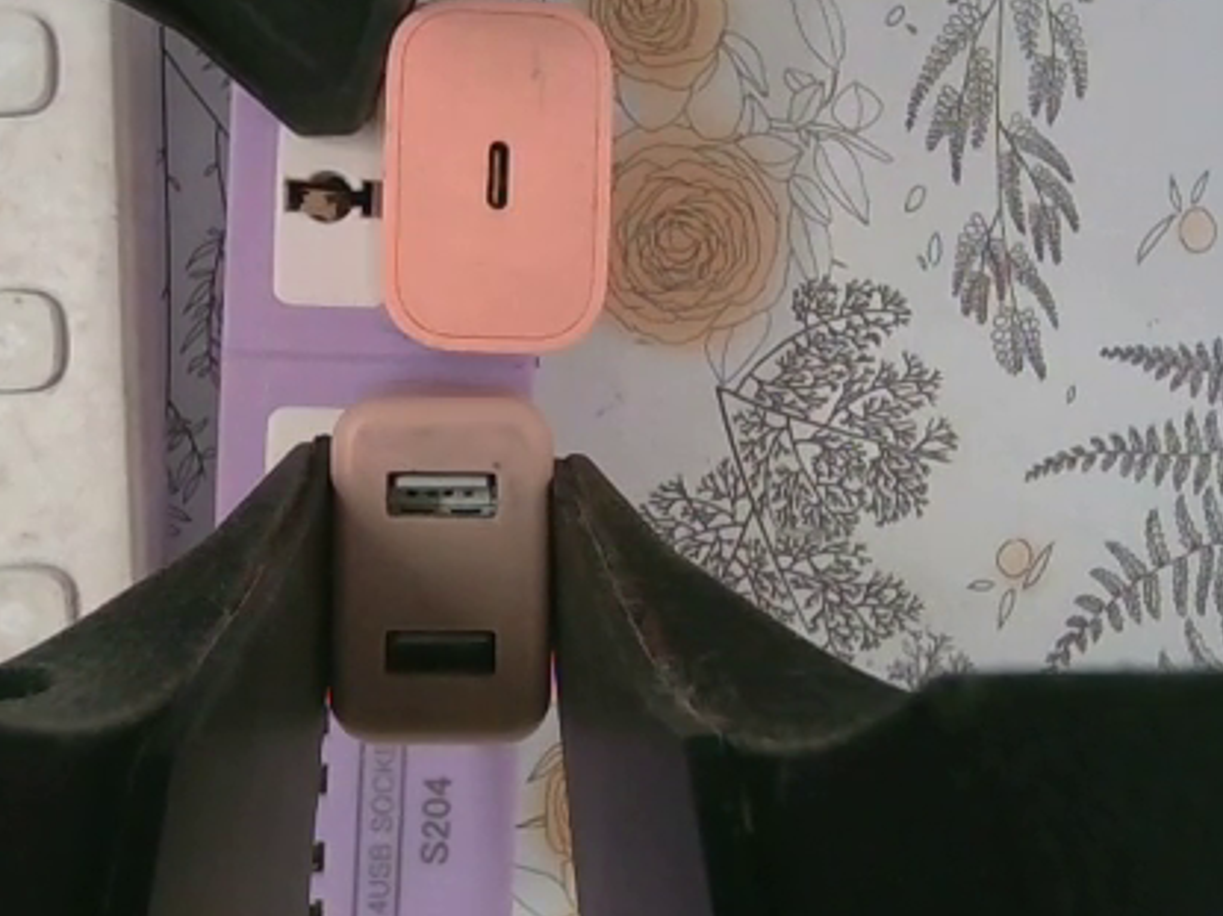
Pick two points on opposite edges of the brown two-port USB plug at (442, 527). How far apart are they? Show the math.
Actual size ≈ 3.9 cm
Edges: (442, 399), (442, 740)
Size in the image = 740 − 399 = 341 px
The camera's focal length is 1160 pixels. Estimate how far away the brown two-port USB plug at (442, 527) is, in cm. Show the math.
Distance from the camera = focal length × actual size ÷ size in the image = 1160 × 3.9 ÷ 341 = 13.3 cm
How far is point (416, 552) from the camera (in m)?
0.13
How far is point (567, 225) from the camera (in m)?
0.14
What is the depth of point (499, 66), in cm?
13.8
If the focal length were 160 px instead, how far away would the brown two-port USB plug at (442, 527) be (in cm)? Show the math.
Distance from the camera = focal length × actual size ÷ size in the image = 160 × 3.9 ÷ 341 = 1.8 cm
